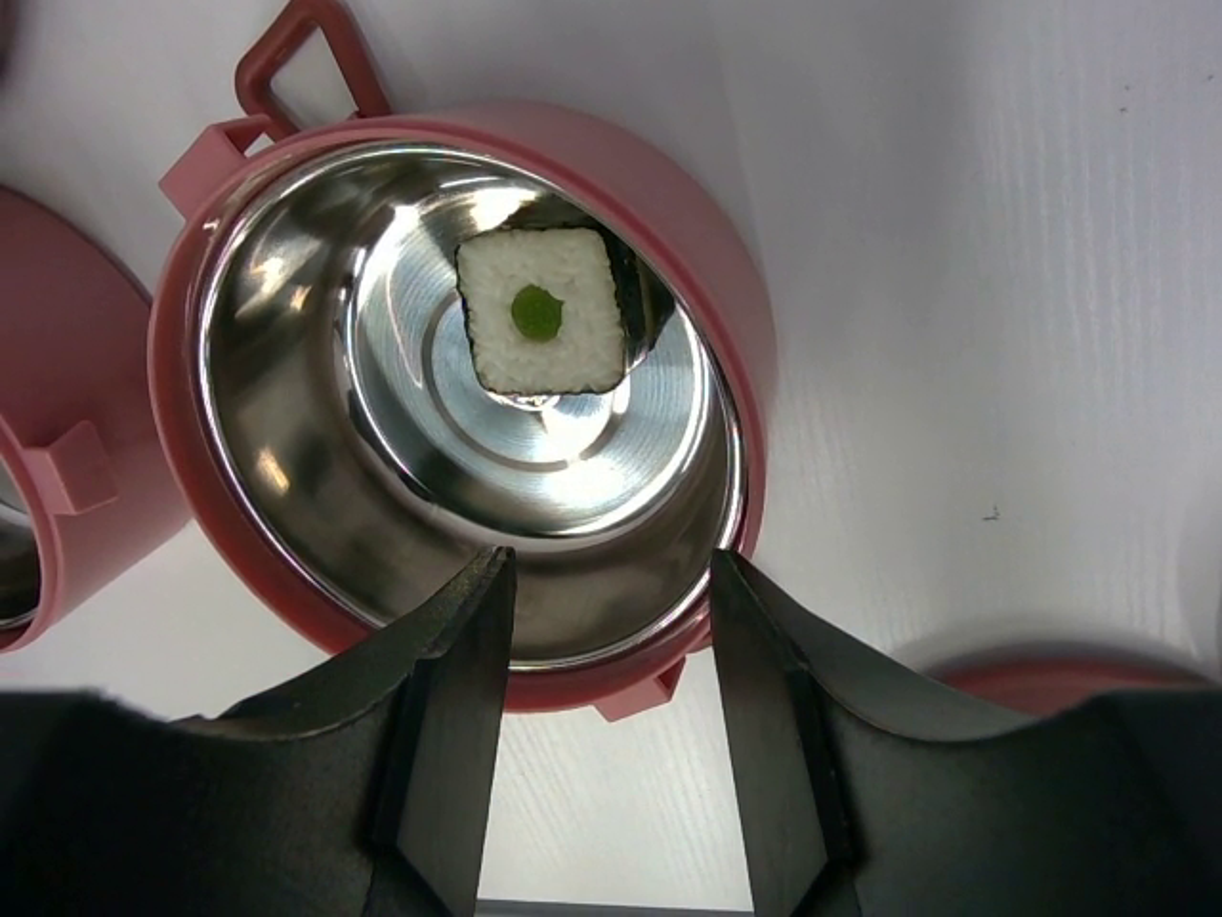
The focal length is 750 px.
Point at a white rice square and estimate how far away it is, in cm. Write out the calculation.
Pixel: (566, 262)
Endpoints: (536, 232), (546, 392)
Apparent size = sqrt((546 - 536)^2 + (392 - 232)^2) = 160 px
Actual size: about 3.9 cm
Depth = focal length * actual size / apparent size = 750 * 3.9 / 160 = 18.3 cm
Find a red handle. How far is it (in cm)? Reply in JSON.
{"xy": [340, 46], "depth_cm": 18.6}
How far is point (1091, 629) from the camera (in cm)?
22.0
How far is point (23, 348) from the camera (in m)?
0.203
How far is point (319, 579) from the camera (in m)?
0.206
